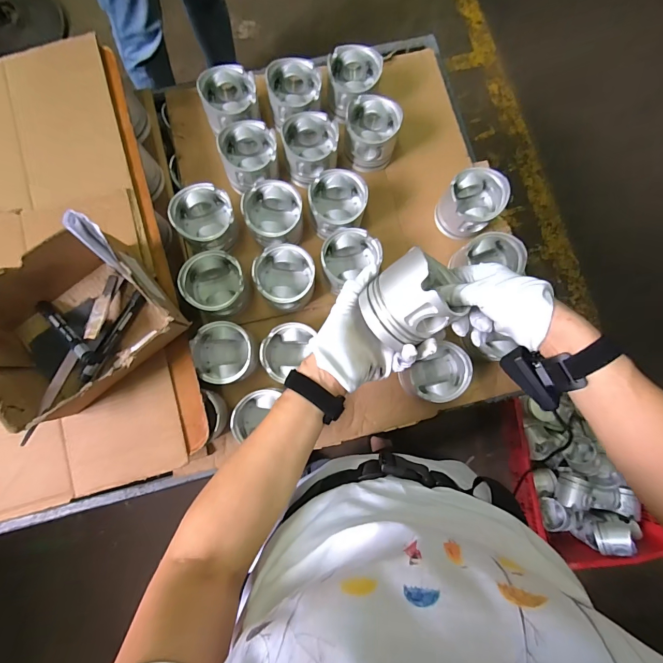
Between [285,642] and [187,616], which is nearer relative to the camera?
[285,642]

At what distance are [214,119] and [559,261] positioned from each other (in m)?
1.317

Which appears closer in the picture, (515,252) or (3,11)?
(515,252)

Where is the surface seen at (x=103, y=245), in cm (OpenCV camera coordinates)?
(-25.1, -9.6, 40.3)

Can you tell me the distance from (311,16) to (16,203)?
1.647 m

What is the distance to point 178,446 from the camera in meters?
0.493

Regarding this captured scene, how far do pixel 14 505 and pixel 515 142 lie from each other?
179.5cm

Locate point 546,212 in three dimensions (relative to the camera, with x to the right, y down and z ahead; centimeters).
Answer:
(84.7, -46.8, 142.2)

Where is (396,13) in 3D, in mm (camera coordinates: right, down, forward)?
(286, -1393, 1577)

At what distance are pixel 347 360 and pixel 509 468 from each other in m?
1.094

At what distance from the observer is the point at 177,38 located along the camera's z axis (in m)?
1.559

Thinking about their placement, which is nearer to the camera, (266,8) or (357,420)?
(357,420)

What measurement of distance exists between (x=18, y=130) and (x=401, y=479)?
2.410 ft

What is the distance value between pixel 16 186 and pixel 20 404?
0.329 m

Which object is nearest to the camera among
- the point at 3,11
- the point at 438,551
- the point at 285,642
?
the point at 285,642

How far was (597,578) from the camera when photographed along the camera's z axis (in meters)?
1.096

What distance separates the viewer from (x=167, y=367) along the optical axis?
0.510m

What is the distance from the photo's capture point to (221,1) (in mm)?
1045

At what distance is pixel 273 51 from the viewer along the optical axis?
1.568 meters

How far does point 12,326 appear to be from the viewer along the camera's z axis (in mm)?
485

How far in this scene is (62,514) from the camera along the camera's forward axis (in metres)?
0.601

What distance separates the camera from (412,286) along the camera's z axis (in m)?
0.375

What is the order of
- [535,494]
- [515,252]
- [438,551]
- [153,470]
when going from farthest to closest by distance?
[535,494]
[515,252]
[153,470]
[438,551]
